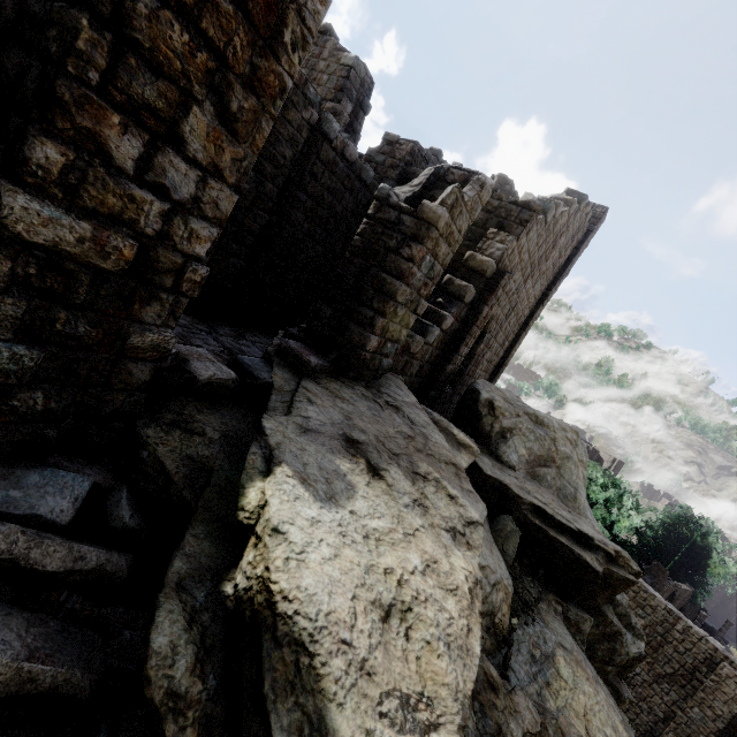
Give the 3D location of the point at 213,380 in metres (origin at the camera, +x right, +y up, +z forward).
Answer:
(-1.87, -0.15, 4.44)

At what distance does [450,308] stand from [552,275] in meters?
11.0

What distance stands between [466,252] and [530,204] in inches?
94.7

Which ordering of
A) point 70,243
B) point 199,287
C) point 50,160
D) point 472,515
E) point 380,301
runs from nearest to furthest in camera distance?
1. point 50,160
2. point 70,243
3. point 199,287
4. point 472,515
5. point 380,301

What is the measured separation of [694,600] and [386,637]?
53231mm

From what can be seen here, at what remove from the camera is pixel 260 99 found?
9.36 feet

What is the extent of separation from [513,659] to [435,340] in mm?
6747

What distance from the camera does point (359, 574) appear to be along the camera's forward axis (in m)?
2.66

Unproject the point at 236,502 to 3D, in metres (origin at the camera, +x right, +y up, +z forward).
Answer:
(-1.11, -1.13, 3.10)

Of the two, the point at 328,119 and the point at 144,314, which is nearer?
the point at 144,314

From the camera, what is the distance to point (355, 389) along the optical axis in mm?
6191

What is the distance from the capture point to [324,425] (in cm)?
454

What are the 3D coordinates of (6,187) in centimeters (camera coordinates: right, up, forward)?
(-205, 103, 209)

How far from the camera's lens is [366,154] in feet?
43.5

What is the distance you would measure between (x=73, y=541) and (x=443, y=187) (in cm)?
733

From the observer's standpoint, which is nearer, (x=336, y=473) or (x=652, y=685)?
(x=336, y=473)

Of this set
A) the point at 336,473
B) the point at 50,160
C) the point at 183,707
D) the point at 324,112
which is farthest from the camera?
the point at 324,112

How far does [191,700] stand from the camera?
1.87m

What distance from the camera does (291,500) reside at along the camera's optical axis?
2908mm

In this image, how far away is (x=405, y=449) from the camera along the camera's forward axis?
5027 millimetres

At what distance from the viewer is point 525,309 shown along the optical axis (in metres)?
17.7

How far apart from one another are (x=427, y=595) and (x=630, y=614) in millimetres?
12728
